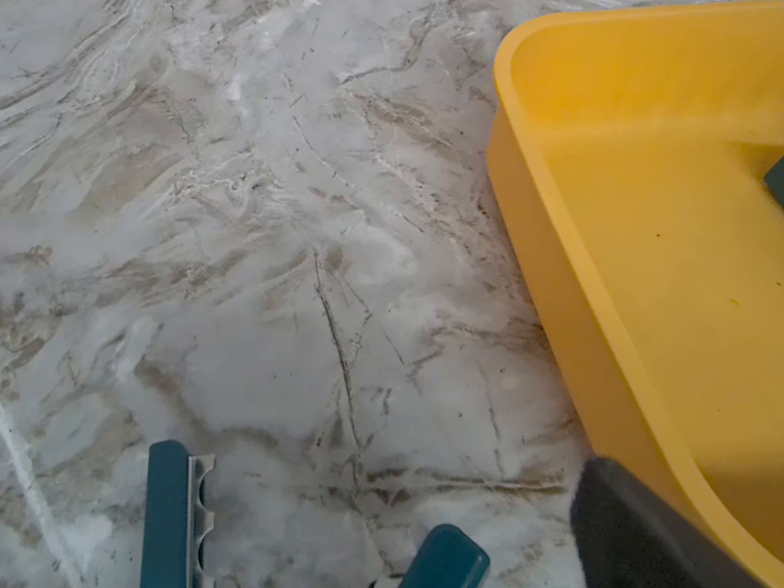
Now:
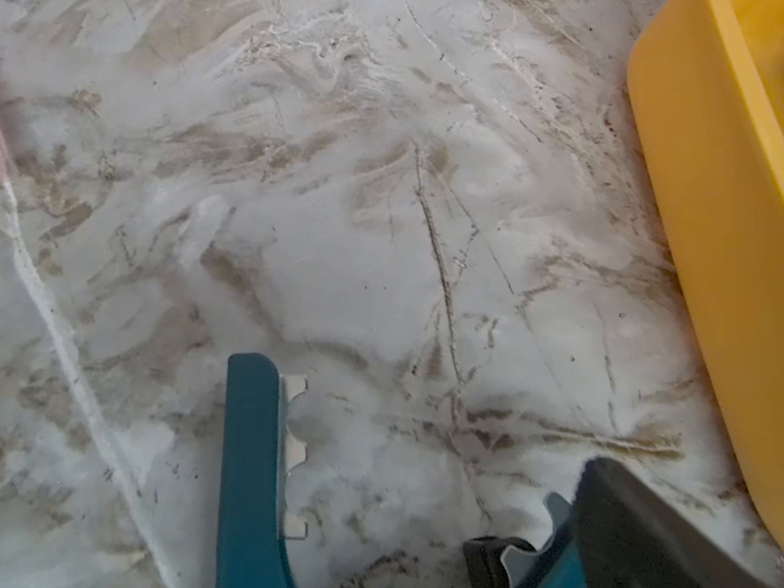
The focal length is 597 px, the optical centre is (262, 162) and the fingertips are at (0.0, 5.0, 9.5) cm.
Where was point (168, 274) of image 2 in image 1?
[107, 387]
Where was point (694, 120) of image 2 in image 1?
[515, 196]
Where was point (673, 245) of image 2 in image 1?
[532, 302]
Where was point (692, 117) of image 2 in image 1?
[514, 193]
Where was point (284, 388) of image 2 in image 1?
[196, 467]
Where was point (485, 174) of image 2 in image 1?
[375, 265]
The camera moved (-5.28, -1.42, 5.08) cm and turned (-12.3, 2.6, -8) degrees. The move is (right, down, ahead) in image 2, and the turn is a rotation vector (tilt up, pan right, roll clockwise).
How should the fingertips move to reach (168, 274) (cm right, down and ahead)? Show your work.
Same point in image 1: (107, 387)
Lens distortion: small
With the camera's turn undone = (107, 387) rotated by (12.3, -2.6, 8) degrees = (66, 228)
Shift in x = 66 - 168 = -102 px
Pixels from centre = 66 - 262 = -196 px
Depth = (focal length · move right - pixels from centre · move ahead) / shift = (597 · (-5.28) - (-196) · 5.08) / (-102) = (-3152.16 - (-995.68)) / (-102) = -2156.48 / (-102) = 21.1 cm
Right of the camera ≈ -3.3 cm
Down from the camera ≈ 3.7 cm
Offset = (right, down, depth) - fingertips = (-3.3, 3.7, 21.1) - (0.0, 5.0, 9.5) = (-3.3, -1.3, 11.6) cm
Between the fingers? no
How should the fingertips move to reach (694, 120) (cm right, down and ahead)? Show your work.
Same point in image 1: (515, 196)
Lens distortion: small
With the camera's turn undone = (515, 196) rotated by (12.3, -2.6, 8) degrees = (487, 101)
Shift in x = 487 - 694 = -207 px
Pixels from centre = 487 - 262 = 225 px
Depth = (focal length · move right - pixels from centre · move ahead) / shift = (597 · (-5.28) - 225 · 5.08) / (-207) = (-3152.16 - 1143) / (-207) = -4295.16 / (-207) = 20.7 cm
Right of the camera = (x - centre x) · depth / focal length = (694 - 262) · 20.7 / 597 = 15.0 cm
Down from the camera = (y - centre y) · depth / focal length = (120 - 162) · 20.7 / 597 = -1.5 cm
Offset = (right, down, depth) - fingertips = (15.0, -1.5, 20.7) - (0.0, 5.0, 9.5) = (15.0, -6.5, 11.2) cm
Between the fingers? no
